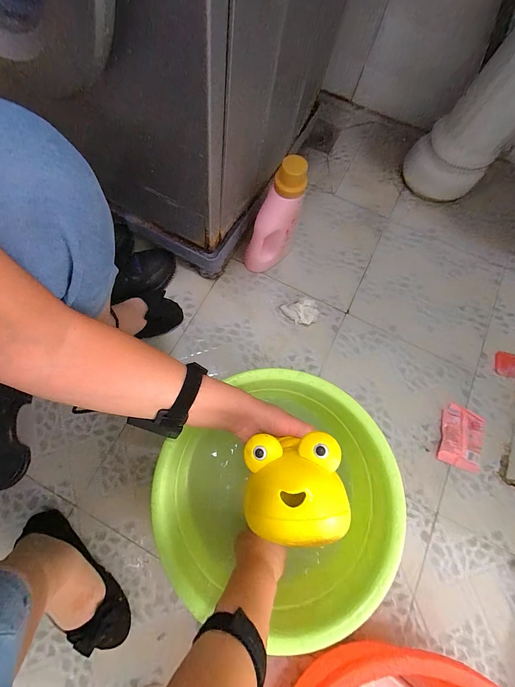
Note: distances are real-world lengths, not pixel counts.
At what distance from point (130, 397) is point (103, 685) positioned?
20.70 inches

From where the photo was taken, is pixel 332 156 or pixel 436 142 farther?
pixel 332 156

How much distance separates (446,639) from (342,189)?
94.7 cm

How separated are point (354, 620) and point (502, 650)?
0.34 meters

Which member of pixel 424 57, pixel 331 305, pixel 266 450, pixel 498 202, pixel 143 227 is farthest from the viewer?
pixel 424 57

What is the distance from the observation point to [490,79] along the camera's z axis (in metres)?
0.65

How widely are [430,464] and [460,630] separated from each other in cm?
25.8

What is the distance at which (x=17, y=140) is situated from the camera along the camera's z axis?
178mm

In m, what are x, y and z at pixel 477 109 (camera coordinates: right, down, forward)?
(0.470, -0.507, 0.673)

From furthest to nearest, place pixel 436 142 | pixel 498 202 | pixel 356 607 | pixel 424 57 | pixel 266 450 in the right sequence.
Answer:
1. pixel 424 57
2. pixel 498 202
3. pixel 436 142
4. pixel 356 607
5. pixel 266 450

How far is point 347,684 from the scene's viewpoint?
0.37m

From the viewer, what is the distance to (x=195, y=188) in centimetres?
45.1

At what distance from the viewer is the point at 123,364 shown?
28.6 centimetres

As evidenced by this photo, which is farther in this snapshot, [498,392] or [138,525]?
[498,392]

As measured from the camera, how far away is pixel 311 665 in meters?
0.46

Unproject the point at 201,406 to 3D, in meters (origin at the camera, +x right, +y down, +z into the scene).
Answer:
(-0.069, 0.074, 0.335)

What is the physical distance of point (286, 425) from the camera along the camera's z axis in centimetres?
38.0

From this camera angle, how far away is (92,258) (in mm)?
250

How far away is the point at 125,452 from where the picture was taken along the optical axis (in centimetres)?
54.2

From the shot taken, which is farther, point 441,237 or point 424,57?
point 424,57

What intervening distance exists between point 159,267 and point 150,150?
24.5cm

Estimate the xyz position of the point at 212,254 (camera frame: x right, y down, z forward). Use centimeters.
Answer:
(-9.7, -18.5, 59.5)

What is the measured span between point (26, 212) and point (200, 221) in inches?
14.31
